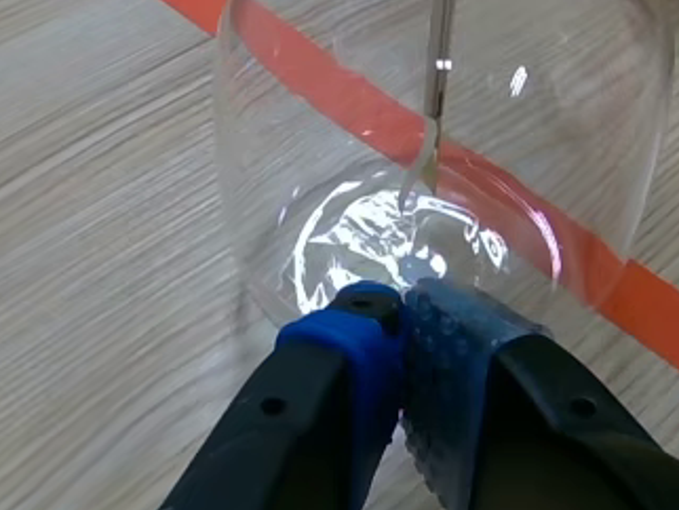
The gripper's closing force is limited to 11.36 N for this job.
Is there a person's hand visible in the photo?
No, there is no person's hand in view.

Depth check: is the spot at [437, 121] in front of the surface at [178, 473] from the camera's point of view? (Y/N)
Y

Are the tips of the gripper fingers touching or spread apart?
Touching, closed together

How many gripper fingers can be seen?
There are two gripper fingers.

Which one is closer to the lens, the surface at [55, 251] or the surface at [441, 344], in this image?
Of the surface at [441, 344] and the surface at [55, 251], the one nearer the lens is the surface at [441, 344].

How far off is the surface at [237, 350] from the surface at [393, 504]? I need it in mm. No need to be exact.
The distance of the surface at [393, 504] from the surface at [237, 350] is about 54 millimetres.

How far apart, point to point, are the surface at [55, 251] and the spot at [437, 121]? I need it in mm. No need to be exact.
The surface at [55, 251] and the spot at [437, 121] sit about 126 millimetres from each other.

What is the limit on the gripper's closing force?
11.36 N

